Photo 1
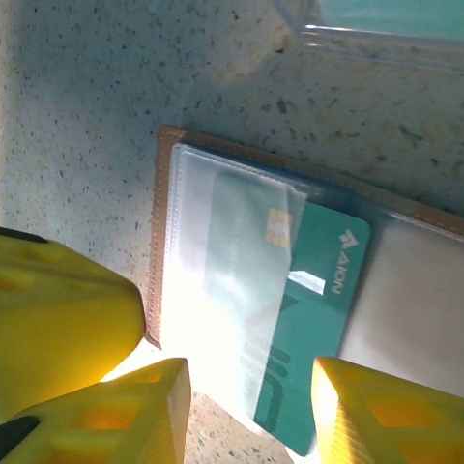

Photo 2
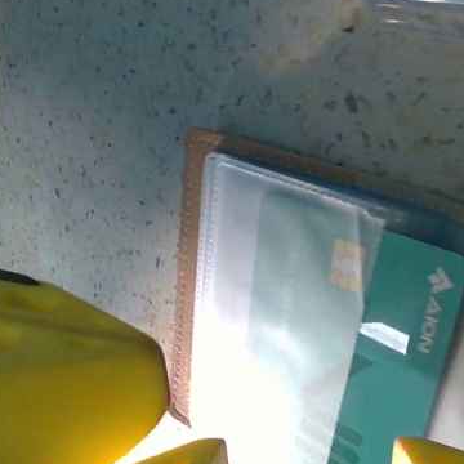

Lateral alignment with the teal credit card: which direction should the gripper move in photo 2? right
